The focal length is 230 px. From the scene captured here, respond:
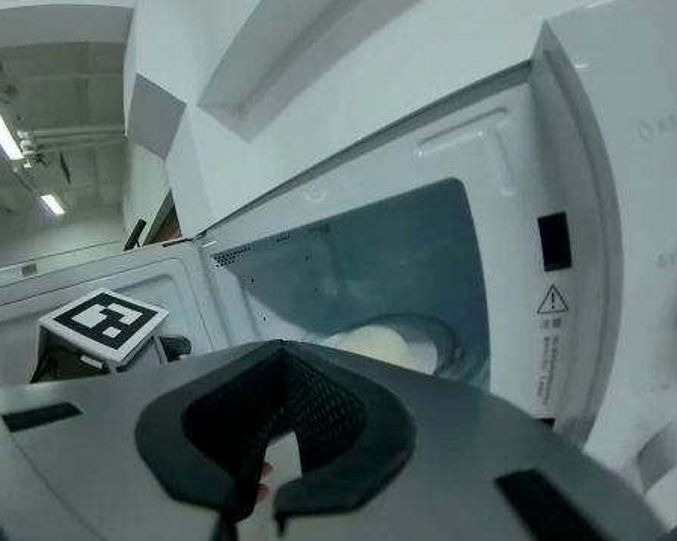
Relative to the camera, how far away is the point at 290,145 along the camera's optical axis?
55.3cm

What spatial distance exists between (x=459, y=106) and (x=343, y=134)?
0.45 metres

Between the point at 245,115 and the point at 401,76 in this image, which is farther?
the point at 245,115

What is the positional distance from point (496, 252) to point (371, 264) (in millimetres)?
348

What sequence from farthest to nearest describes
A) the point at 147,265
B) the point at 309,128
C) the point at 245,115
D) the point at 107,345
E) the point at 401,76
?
the point at 245,115 > the point at 309,128 > the point at 401,76 > the point at 147,265 > the point at 107,345

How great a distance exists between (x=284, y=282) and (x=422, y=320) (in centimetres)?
22.5

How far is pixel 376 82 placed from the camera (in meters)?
0.37

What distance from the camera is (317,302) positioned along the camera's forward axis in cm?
43.9

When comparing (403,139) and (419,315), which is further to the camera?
(419,315)

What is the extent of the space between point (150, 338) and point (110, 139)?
3370mm

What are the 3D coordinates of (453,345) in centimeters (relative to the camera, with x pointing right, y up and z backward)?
(13.3, -8.8, -26.0)

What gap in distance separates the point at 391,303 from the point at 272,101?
2.051ft

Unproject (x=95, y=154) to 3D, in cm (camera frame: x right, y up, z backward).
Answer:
(-353.0, 160.5, -186.9)

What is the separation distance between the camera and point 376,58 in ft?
1.14

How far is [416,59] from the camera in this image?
313 millimetres

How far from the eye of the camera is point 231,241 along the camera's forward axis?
219mm

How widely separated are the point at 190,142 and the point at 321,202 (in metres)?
0.68

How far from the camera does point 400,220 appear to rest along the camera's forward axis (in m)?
0.38

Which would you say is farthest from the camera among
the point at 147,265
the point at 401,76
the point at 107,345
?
the point at 401,76

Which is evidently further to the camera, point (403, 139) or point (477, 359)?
point (477, 359)

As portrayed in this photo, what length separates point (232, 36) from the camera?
0.32 metres

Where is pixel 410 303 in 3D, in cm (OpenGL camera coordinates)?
(12.6, -5.9, -40.6)

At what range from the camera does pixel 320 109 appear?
462 millimetres
